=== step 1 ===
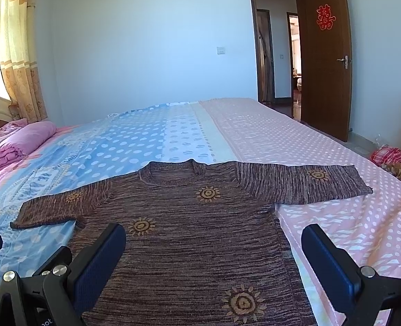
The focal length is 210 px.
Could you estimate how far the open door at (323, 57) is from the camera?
2.028 metres

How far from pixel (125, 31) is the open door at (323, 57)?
2.374 metres

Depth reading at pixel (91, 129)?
1.203 metres

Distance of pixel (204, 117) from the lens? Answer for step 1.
1.054 metres

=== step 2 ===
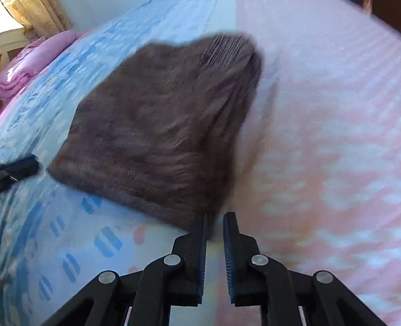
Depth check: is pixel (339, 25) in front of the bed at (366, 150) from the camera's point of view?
Nope

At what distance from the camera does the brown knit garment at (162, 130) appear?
0.186 metres

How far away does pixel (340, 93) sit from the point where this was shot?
0.180 metres

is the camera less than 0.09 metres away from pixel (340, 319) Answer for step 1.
Nope

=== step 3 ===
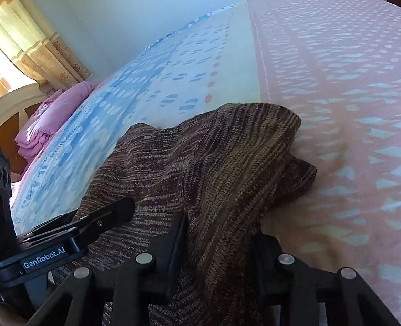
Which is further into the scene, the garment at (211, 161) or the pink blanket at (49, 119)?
The pink blanket

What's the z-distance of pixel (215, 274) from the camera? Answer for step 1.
0.268 metres

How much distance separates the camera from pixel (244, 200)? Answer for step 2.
0.147 metres

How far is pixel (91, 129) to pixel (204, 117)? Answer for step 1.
0.727 metres

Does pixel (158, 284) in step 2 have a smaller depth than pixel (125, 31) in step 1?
Yep

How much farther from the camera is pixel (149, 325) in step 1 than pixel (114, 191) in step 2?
0.043 metres

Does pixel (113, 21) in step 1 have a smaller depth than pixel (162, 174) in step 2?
Nope

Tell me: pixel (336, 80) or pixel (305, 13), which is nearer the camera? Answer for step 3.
Pixel (336, 80)

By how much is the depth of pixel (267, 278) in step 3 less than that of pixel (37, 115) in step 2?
0.376 metres

